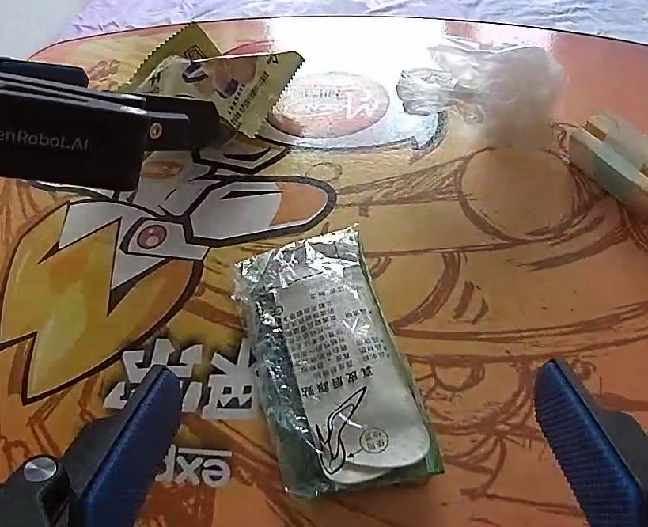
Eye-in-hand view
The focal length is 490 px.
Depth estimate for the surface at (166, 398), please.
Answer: 0.110 m
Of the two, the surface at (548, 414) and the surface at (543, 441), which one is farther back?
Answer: the surface at (543, 441)
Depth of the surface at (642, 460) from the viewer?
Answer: 0.070 m
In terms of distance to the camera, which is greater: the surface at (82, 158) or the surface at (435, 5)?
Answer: the surface at (435, 5)
